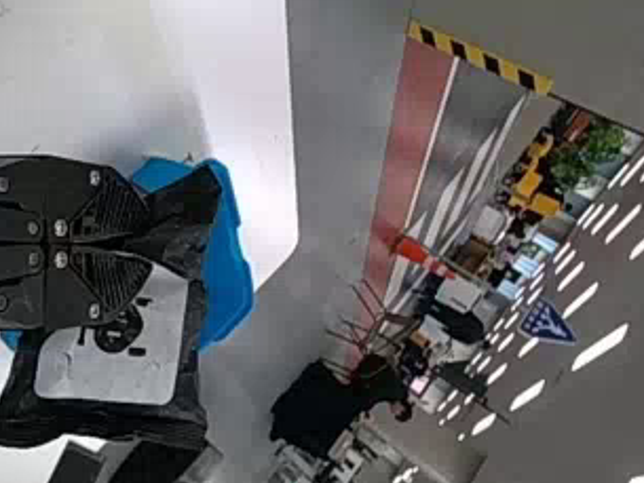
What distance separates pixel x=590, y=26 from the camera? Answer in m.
About 1.984 m.
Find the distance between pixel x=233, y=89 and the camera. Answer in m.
About 0.490 m.
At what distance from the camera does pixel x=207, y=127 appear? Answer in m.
About 0.490 m.
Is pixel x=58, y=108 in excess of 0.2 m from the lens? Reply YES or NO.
YES.
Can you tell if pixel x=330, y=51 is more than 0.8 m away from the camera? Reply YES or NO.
YES.
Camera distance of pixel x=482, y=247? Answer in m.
About 9.606 m.
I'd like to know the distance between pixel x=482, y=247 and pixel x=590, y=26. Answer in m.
About 7.989 m.
